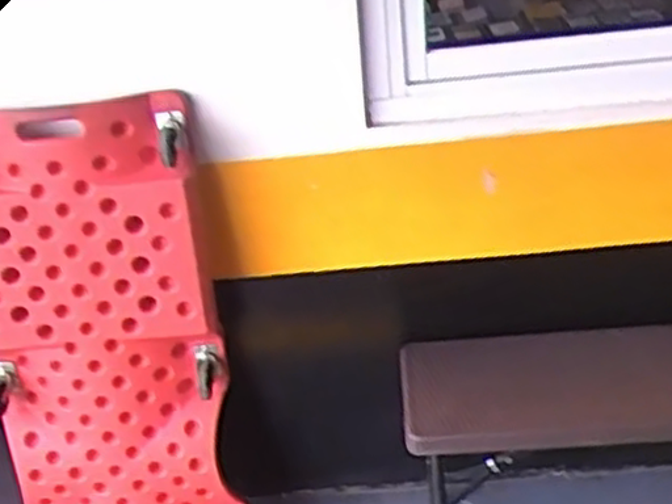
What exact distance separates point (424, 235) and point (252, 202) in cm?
31.4

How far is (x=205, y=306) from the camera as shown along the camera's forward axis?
61.58 inches

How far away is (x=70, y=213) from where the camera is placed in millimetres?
1388

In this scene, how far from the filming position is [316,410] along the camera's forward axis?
1879 millimetres

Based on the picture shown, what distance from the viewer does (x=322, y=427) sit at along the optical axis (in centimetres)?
188.4

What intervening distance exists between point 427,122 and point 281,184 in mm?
267

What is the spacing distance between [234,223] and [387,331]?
18.31 inches

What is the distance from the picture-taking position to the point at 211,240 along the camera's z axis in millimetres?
1529

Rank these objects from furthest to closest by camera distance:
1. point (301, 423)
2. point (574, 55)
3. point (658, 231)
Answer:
point (301, 423), point (658, 231), point (574, 55)

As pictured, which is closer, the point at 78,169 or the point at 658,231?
the point at 78,169

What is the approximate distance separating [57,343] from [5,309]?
3.93 inches

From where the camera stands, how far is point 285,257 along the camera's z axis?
5.141ft

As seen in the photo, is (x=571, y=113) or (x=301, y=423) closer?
(x=571, y=113)

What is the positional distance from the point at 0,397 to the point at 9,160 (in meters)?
0.428

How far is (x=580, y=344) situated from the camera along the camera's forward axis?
169.9cm

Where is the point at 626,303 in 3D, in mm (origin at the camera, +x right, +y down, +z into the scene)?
(575, 103, 1763)

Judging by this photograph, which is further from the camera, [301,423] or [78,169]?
[301,423]

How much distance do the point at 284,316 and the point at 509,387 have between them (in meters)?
0.510

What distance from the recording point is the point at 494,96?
4.922 feet

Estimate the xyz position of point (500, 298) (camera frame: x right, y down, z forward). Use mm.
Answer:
(319, 90, 1724)

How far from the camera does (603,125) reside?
1.550 m

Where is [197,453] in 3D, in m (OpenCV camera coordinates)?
(-0.249, 0.362, 1.589)

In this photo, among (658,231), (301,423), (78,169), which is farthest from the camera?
(301,423)
